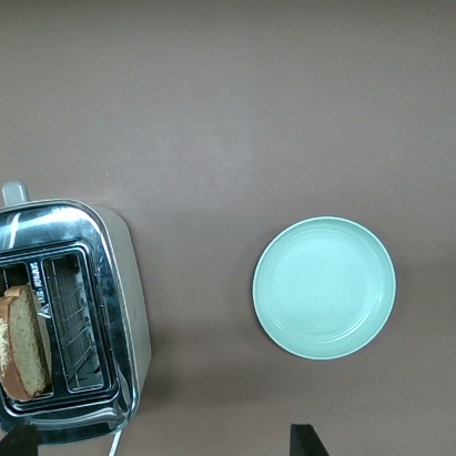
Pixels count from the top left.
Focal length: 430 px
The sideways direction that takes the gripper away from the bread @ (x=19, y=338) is right.
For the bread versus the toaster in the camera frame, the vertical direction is down.
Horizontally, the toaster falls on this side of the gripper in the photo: left
